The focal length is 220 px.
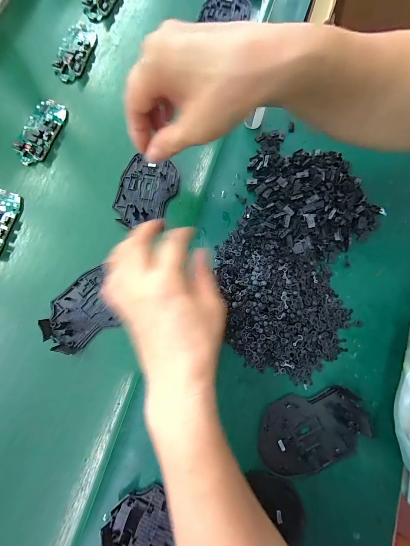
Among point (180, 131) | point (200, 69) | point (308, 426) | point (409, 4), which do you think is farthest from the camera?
point (409, 4)

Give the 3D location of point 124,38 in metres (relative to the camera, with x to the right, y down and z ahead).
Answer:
(-0.124, -0.361, 0.344)

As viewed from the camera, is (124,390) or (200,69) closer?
(200,69)

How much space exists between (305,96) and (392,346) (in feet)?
0.908

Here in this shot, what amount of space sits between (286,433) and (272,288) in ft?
0.506

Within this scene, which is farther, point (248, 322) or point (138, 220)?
point (138, 220)

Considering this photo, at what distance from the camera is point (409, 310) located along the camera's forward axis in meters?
0.267

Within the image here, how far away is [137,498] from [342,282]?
319 millimetres

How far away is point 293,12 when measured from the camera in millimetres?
364

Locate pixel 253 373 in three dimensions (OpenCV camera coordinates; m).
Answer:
(0.053, 0.113, 0.250)

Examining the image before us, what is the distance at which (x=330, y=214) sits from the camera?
255 mm

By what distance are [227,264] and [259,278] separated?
4.2cm

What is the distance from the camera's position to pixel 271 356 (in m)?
0.247

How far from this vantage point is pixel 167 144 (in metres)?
0.181

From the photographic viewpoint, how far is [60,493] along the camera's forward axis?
0.824 metres

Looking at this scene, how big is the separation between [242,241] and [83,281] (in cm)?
19.8

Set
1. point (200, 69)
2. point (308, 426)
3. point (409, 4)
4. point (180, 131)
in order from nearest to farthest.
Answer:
point (200, 69) < point (180, 131) < point (308, 426) < point (409, 4)

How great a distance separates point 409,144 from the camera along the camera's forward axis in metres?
0.213

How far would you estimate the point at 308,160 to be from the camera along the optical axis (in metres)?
0.280

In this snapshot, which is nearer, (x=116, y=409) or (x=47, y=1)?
(x=116, y=409)

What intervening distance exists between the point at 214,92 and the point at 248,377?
25.8 cm

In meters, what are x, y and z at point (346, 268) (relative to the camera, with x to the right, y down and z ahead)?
(0.173, -0.006, 0.274)

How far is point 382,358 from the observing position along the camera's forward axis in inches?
10.21
